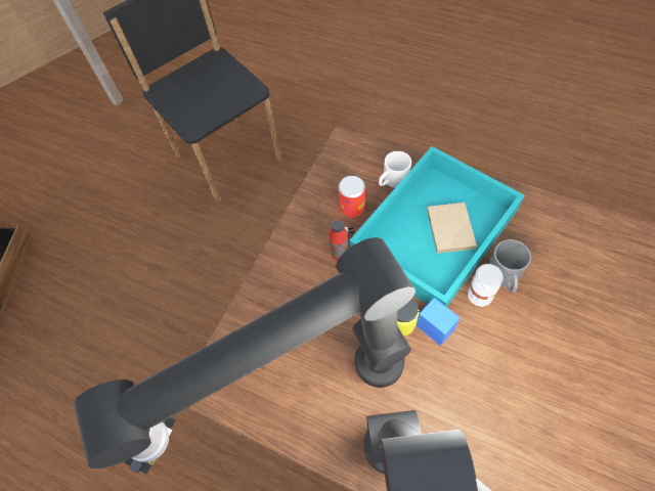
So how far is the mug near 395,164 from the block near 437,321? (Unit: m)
0.54 m

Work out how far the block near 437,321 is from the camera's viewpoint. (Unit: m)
1.24 m

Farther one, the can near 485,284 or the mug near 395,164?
the mug

